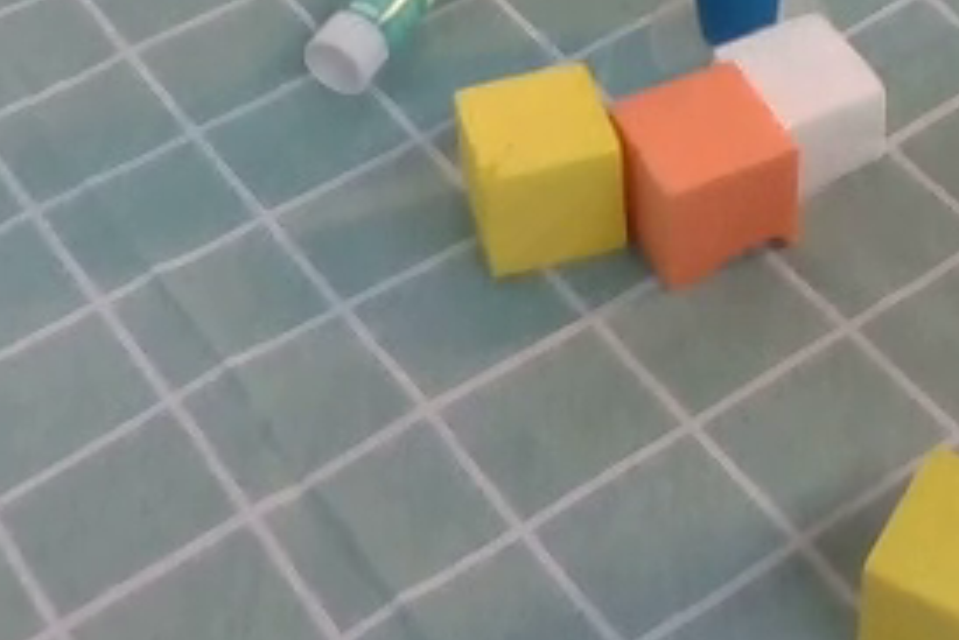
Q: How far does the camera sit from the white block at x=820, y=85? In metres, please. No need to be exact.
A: ~0.53 m
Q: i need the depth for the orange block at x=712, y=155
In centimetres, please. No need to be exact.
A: ~51 cm
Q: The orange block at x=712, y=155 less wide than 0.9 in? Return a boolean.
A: False
